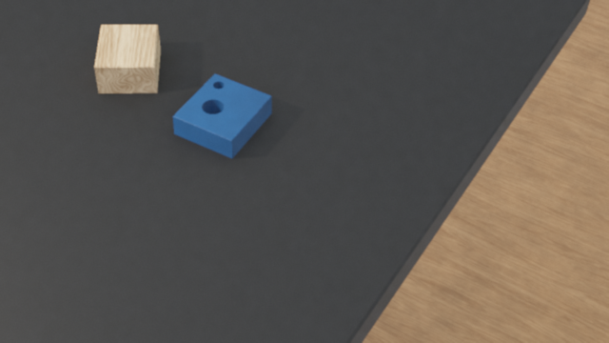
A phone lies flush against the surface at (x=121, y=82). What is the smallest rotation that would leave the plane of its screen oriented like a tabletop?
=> approximately 90°
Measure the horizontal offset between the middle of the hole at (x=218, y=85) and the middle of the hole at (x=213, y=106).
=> approximately 27 millimetres
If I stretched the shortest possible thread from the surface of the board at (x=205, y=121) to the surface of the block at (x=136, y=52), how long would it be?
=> approximately 40 millimetres
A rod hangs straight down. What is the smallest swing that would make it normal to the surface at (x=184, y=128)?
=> approximately 90°
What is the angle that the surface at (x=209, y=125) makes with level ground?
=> approximately 1°
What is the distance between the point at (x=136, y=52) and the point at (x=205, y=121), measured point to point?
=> approximately 93 millimetres
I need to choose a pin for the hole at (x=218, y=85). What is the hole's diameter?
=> approximately 9 millimetres
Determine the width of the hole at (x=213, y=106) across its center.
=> approximately 18 millimetres
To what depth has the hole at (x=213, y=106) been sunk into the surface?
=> approximately 14 millimetres
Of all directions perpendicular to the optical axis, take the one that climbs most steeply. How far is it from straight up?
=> approximately 46°
